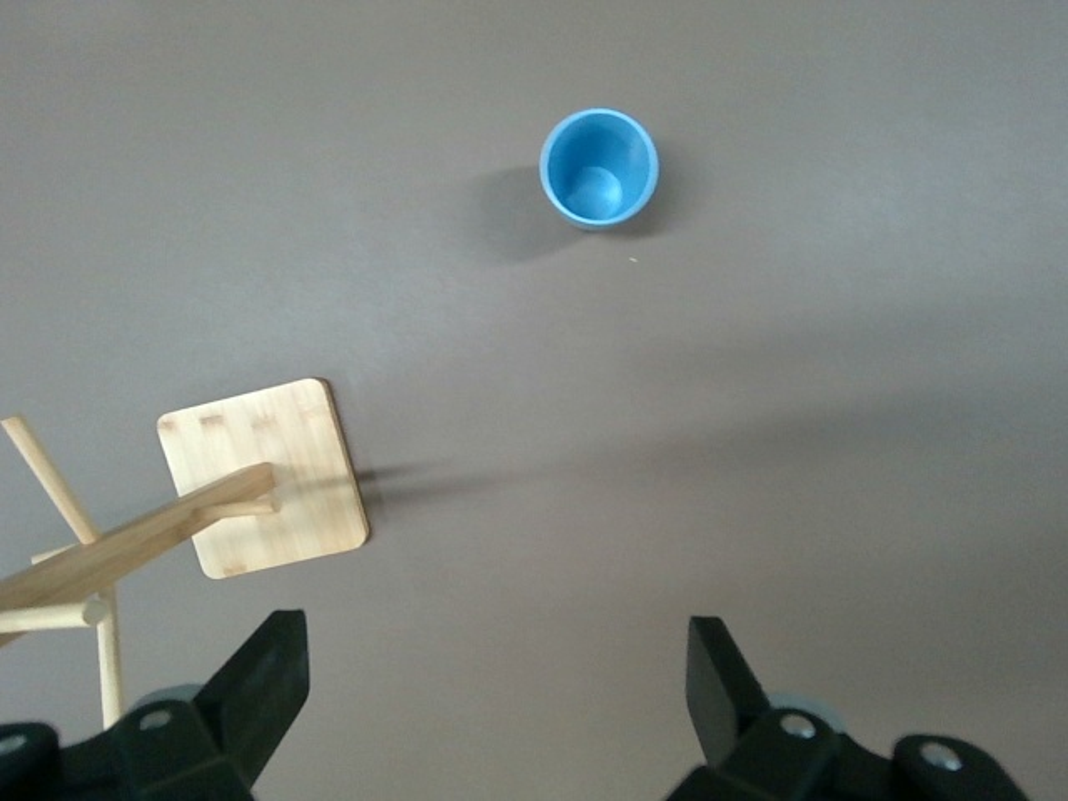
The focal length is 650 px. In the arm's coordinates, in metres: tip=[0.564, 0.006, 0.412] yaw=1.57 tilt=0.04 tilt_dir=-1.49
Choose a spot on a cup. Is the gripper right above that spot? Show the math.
Cup: at (598, 157)
Where the gripper would land: (547, 435)
Offset right in the picture ≈ 0.046 m
Offset up in the picture ≈ 0.229 m
Picture right, in the arm's axes = (cos(yaw), sin(yaw)) = (cos(1.57), sin(1.57)) = (0.001, 1.000)
Picture up, in the arm's axes = (-sin(yaw), cos(yaw)) = (-1.000, 0.001)
Move = offset right * picture right + offset up * picture up = 0.046 * (0.001, 1.000) + 0.229 * (-1.000, 0.001) = (-0.229, 0.046) m
New position = tip + move = (0.564, 0.006) + (-0.229, 0.046) = (0.335, 0.052) m
Distance to move = sqrt((-0.229)^2 + 0.046^2) = 0.234 m
Lined up (within 0.02 m)? 0.234 >= 0.02, so no
